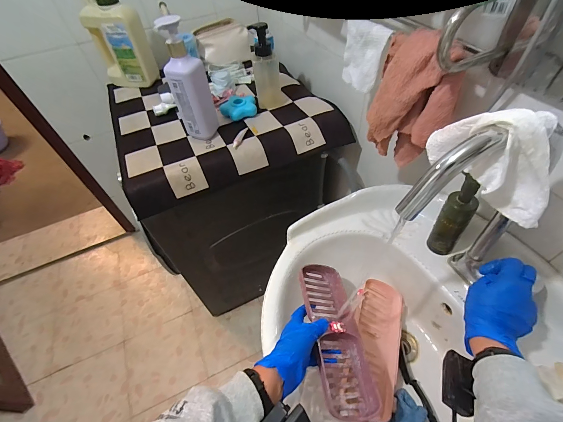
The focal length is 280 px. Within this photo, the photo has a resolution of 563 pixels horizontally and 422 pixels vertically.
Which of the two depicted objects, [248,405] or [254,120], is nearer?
[248,405]

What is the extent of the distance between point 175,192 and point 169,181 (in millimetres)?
30

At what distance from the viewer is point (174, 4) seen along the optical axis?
0.956m

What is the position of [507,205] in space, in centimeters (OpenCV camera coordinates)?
(24.6, -0.6, 30.2)

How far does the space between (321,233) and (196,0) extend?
3.141 feet

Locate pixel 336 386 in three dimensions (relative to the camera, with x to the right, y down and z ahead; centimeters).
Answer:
(8.4, 27.0, 42.6)

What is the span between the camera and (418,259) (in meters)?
0.535

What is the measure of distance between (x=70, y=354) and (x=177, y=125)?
111.7 centimetres

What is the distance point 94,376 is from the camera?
1.152 meters

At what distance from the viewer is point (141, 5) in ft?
2.936

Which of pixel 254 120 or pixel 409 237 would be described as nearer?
pixel 409 237

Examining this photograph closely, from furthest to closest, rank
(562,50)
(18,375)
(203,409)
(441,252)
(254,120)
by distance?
(562,50)
(18,375)
(254,120)
(441,252)
(203,409)

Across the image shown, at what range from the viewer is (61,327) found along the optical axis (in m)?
1.237

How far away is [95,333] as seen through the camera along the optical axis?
4.061 feet

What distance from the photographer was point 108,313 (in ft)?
4.210

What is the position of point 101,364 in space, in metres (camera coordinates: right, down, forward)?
(-0.766, 0.653, 1.178)

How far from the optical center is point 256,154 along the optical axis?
69.4 centimetres

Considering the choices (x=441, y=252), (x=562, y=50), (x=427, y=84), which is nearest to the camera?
(x=427, y=84)

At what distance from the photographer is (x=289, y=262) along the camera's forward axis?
0.583 metres

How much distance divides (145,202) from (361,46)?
0.557 metres

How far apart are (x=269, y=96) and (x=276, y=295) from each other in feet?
1.799

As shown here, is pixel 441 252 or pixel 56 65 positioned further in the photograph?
pixel 56 65

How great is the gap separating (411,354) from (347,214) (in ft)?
1.030
